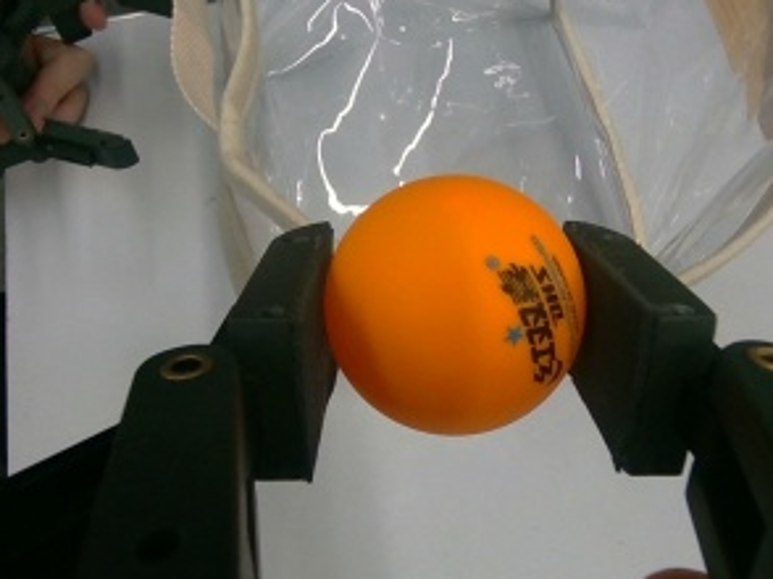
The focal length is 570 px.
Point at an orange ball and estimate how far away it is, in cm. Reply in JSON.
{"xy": [453, 303], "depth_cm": 8.5}
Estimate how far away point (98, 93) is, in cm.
38.6
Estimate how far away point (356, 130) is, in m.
0.375
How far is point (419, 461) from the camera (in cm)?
31.8
